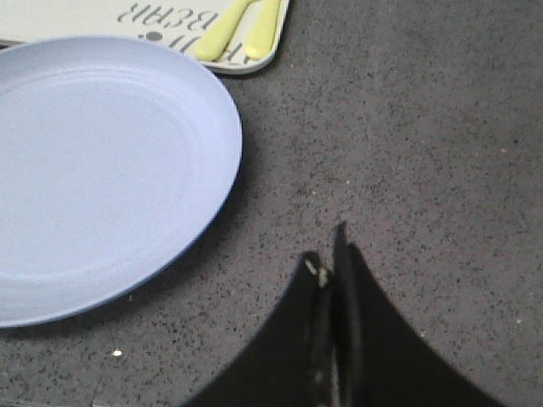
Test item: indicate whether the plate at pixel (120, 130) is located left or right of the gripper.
left
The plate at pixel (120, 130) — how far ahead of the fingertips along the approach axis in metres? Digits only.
0.246
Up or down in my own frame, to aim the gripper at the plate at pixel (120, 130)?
down
